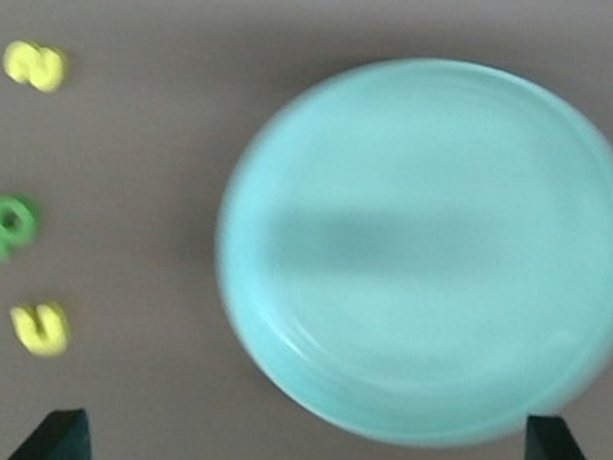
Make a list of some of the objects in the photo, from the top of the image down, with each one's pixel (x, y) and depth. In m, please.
- yellow plastic letter: [42, 67], 0.350 m
- yellow plastic letter: [42, 329], 0.388 m

